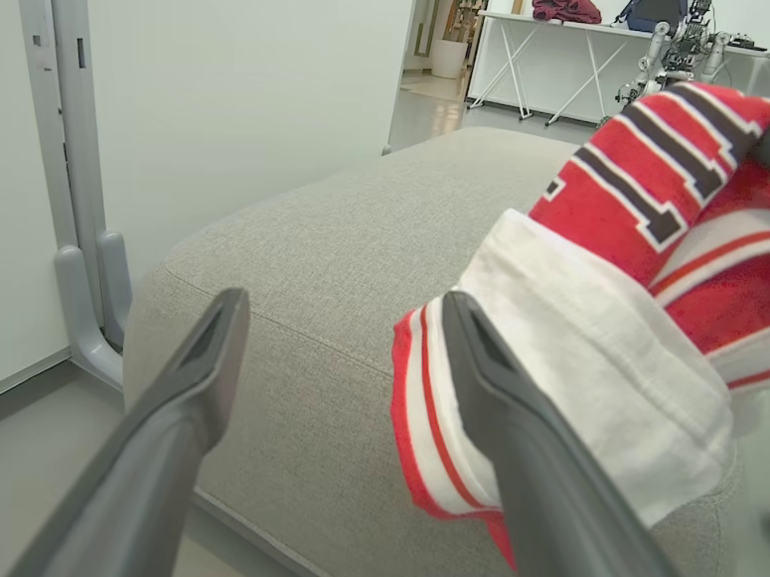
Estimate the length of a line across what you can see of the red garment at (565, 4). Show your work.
Physical span ≈ 42.2 cm
Endpoints: (532, 2), (596, 7)
Span in the image = √((596 - 532)² + (7 - 2)²) = 64 px
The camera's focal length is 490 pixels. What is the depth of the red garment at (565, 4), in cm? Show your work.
Distance from the camera = focal length · physical span / span in the image = 490 · 42.2 / 64 = 323.1 cm
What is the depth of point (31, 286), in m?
0.634
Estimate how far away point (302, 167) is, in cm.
110.1
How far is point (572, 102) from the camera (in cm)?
364.1
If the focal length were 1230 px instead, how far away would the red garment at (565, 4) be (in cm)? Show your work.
Distance from the camera = focal length · physical span / span in the image = 1230 · 42.2 / 64 = 811.0 cm
